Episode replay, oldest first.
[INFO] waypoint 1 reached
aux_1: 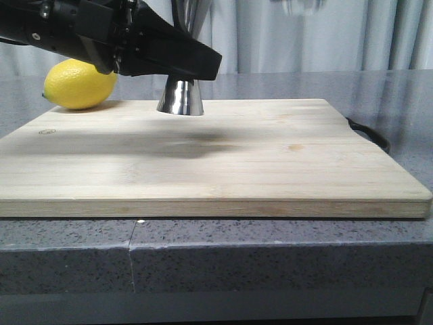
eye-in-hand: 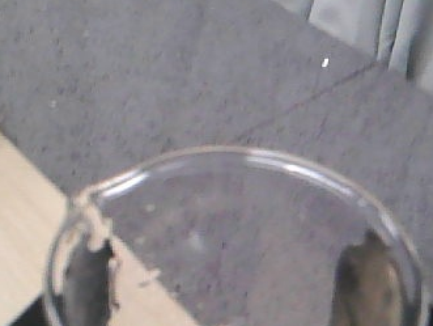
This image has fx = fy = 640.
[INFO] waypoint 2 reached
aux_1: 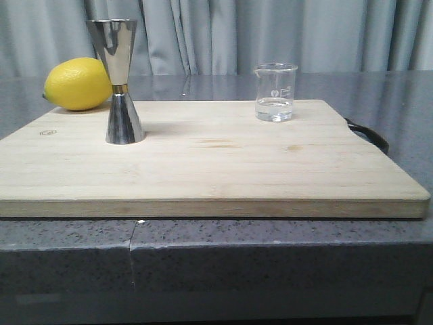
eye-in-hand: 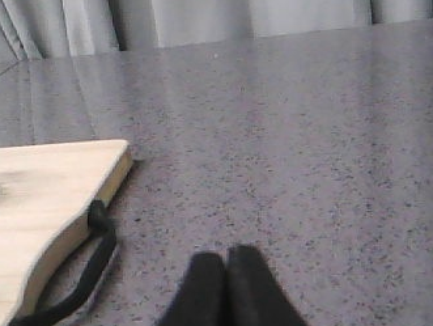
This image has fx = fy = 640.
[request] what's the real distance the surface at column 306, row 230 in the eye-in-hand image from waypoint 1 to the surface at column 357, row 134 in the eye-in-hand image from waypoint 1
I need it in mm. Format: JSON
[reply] {"value_mm": 372}
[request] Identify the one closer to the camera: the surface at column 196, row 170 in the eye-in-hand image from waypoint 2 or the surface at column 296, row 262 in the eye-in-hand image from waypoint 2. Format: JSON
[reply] {"value": "surface at column 296, row 262 in the eye-in-hand image from waypoint 2"}
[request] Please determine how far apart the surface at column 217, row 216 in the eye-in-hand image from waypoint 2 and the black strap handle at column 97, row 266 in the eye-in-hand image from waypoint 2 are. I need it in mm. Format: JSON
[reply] {"value_mm": 80}
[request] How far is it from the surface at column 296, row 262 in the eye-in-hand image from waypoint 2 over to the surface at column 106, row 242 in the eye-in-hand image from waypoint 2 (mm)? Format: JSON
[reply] {"value_mm": 93}
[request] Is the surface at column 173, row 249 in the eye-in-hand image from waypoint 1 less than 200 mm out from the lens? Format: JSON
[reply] {"value": true}
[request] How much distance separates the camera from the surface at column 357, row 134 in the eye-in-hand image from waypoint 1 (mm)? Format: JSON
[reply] {"value_mm": 460}
